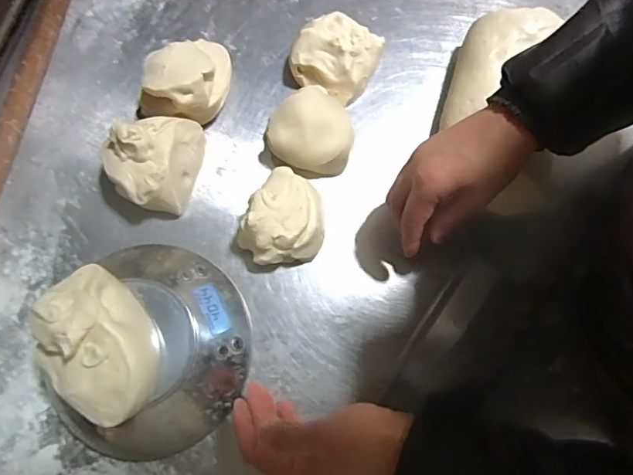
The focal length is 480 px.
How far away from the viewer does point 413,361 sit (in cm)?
48.2

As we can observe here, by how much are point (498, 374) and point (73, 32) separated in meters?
0.594

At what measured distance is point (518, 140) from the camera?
36.9cm

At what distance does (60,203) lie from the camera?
0.493m

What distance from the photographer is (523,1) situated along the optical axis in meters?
0.581

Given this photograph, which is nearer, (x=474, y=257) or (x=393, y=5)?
(x=474, y=257)

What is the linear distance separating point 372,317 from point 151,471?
25.0 cm

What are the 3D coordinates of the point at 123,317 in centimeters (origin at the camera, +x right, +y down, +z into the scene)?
(-15.7, 6.5, 38.7)

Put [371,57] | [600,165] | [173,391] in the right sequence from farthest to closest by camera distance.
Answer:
[371,57], [600,165], [173,391]

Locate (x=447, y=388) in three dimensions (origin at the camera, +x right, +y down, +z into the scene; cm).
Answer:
(12.6, 14.6, 47.7)

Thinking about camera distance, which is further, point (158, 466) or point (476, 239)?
point (476, 239)

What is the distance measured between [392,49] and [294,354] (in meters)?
0.363

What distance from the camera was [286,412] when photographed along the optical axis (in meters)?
0.441

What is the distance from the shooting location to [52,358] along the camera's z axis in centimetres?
37.4

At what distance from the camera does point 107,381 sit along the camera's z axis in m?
0.363

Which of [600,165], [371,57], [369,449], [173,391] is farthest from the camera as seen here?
[371,57]

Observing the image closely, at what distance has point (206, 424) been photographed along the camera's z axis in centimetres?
45.2

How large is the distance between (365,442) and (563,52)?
311 millimetres

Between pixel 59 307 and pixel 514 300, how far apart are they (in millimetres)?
413

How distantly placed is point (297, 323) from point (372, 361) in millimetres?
82

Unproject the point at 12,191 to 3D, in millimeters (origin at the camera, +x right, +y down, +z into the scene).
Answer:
(-321, -48, 494)

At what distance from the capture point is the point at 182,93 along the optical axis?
1.534 feet
